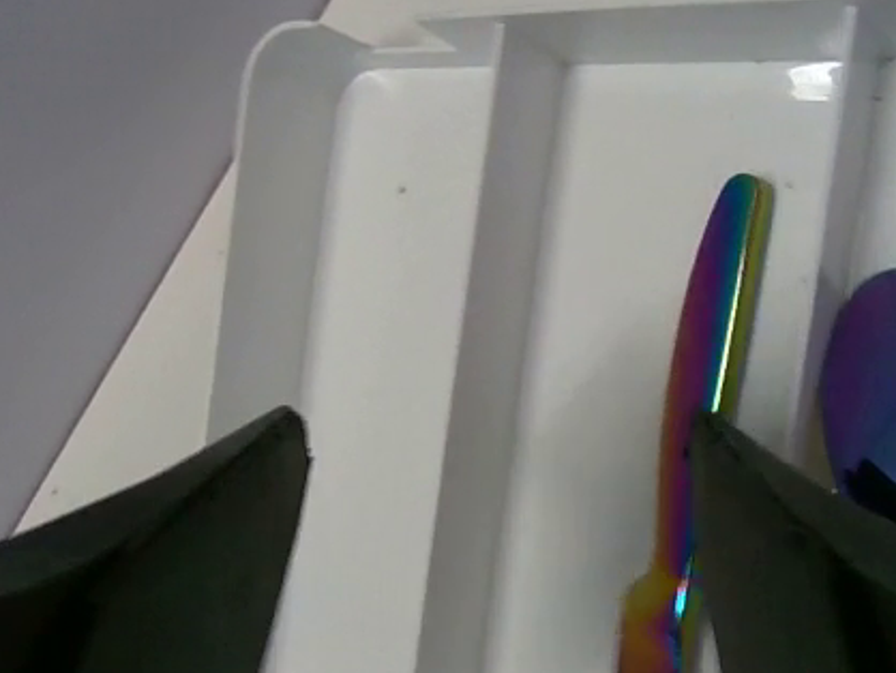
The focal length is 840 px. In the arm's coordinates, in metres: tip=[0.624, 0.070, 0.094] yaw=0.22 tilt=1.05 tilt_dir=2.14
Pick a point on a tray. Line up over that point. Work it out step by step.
Tray: at (468, 539)
Going straight down, the gripper lands at: (651, 422)
Gap right in the image ≈ -0.046 m
Gap up in the image ≈ -0.032 m
Image right, in the arm's axes = (cos(yaw), sin(yaw)) = (cos(0.22), sin(0.22)) = (0.976, 0.218)
Image up, in the arm's axes = (-sin(yaw), cos(yaw)) = (-0.218, 0.976)
Move = gap right · image right + gap up · image up = -0.046 · (0.976, 0.218) + (-0.032) · (-0.218, 0.976) = (-0.038, -0.041) m
Goal = tip + move = (0.624, 0.070) + (-0.038, -0.041) = (0.586, 0.029) m
Length of the move = √((-0.038)² + (-0.041)²) = 0.056 m
Lined up before the move (within 0.02 m)? 0.056 ≥ 0.02, so no
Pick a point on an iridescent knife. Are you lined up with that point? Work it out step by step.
Iridescent knife: at (656, 641)
Going straight down, the gripper lands at: (651, 422)
Gap right in the image ≈ 0.005 m
Gap up in the image ≈ -0.050 m
Image right, in the arm's axes = (cos(yaw), sin(yaw)) = (cos(0.22), sin(0.22)) = (0.976, 0.218)
Image up, in the arm's axes = (-sin(yaw), cos(yaw)) = (-0.218, 0.976)
Move = gap right · image right + gap up · image up = 0.005 · (0.976, 0.218) + (-0.050) · (-0.218, 0.976) = (0.016, -0.048) m
Goal = tip + move = (0.624, 0.070) + (0.016, -0.048) = (0.640, 0.022) m
Length of the move = √(0.016² + (-0.048)²) = 0.051 m
Lined up (within 0.02 m)? 0.051 ≥ 0.02, so no
